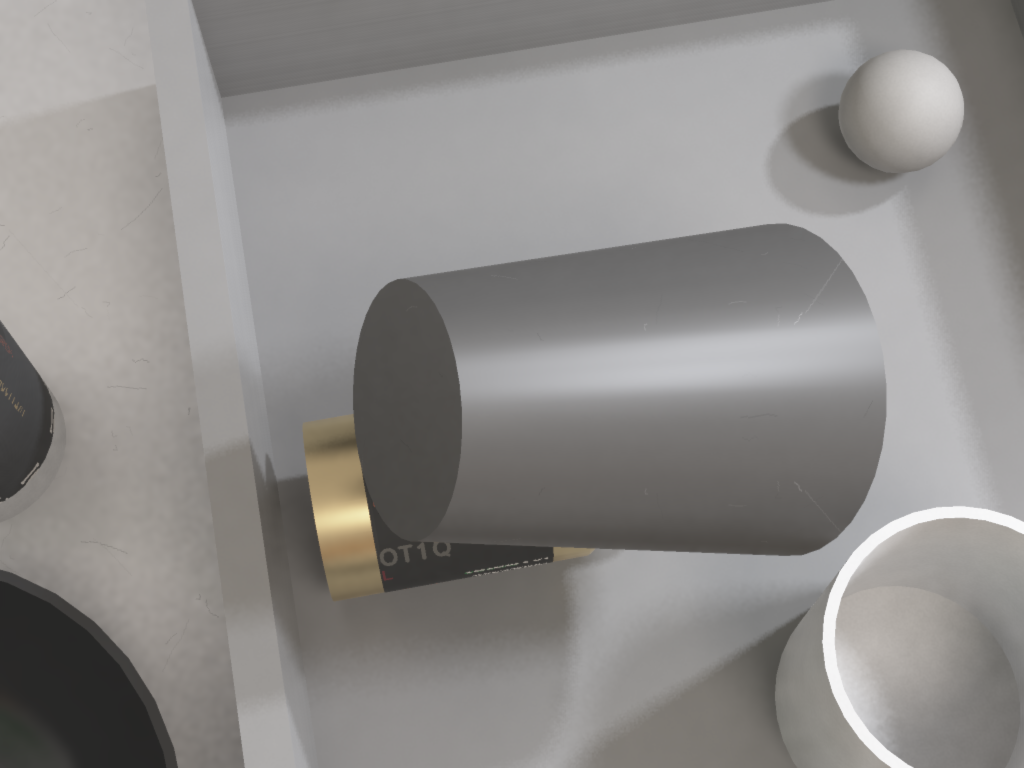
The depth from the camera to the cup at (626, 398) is 38cm.
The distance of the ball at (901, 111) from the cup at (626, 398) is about 20cm.
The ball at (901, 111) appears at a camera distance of 53cm.
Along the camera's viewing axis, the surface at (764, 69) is 58cm out.
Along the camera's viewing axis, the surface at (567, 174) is 56cm out.
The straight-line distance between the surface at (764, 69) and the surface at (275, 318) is 19cm.
